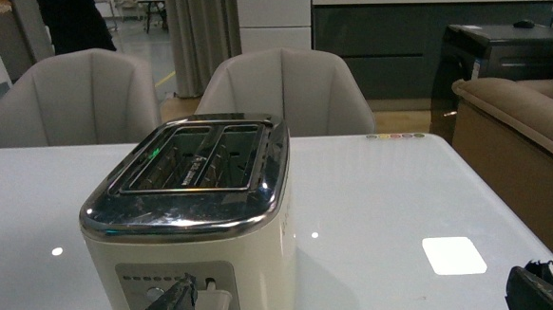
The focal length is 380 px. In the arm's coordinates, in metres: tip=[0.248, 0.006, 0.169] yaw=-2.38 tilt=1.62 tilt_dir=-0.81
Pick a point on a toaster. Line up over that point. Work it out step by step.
Toaster: pixel (191, 248)
Where the gripper would land: below the picture
Offset right in the picture ≈ -0.086 m
Offset up in the picture ≈ 0.125 m
Picture right, in the arm's axes = (cos(yaw), sin(yaw)) = (cos(-2.38), sin(-2.38)) = (-0.724, -0.690)
Picture up, in the arm's axes = (-sin(yaw), cos(yaw)) = (0.690, -0.724)
Move = offset right × picture right + offset up × picture up = -0.086 × (-0.724, -0.690) + 0.125 × (0.690, -0.724) = (0.149, -0.031) m
New position = tip + move = (0.248, 0.006) + (0.149, -0.031) = (0.397, -0.025) m
Distance to move = √(0.149² + (-0.031)²) = 0.152 m
Already lined up (within 0.02 m)? 0.152 ≥ 0.02, so no
